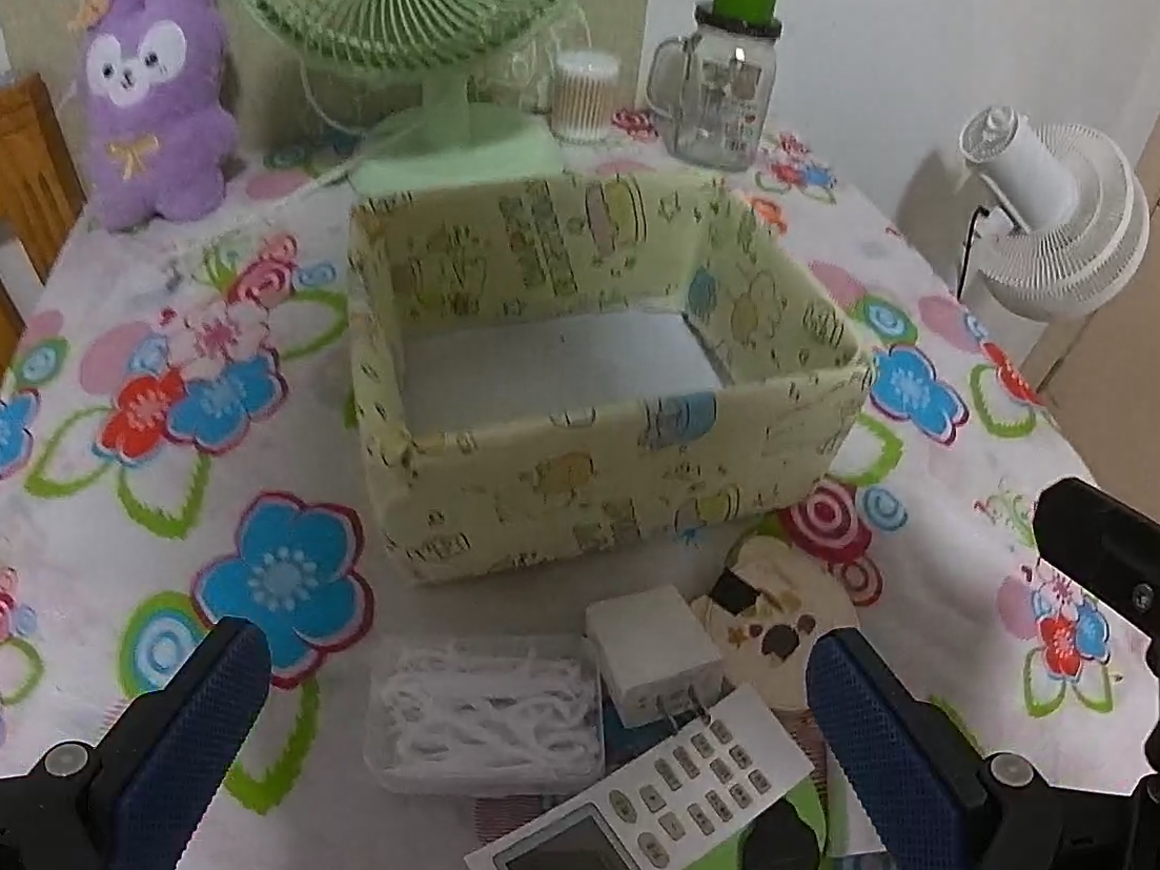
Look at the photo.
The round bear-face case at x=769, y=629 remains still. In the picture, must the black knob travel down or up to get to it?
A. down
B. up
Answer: B
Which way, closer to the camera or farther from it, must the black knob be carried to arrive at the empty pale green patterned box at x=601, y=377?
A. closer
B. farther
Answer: B
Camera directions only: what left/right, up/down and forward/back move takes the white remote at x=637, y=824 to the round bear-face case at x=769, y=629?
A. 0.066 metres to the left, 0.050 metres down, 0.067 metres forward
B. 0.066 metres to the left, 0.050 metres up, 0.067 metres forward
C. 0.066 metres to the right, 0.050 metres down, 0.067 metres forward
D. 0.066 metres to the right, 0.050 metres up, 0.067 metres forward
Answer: D
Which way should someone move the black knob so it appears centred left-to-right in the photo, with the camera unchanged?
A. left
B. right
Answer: A
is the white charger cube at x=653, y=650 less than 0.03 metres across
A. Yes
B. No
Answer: B
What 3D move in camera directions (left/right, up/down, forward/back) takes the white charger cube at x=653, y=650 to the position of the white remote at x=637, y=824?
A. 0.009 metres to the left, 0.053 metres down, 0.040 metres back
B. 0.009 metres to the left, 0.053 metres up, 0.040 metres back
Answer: A
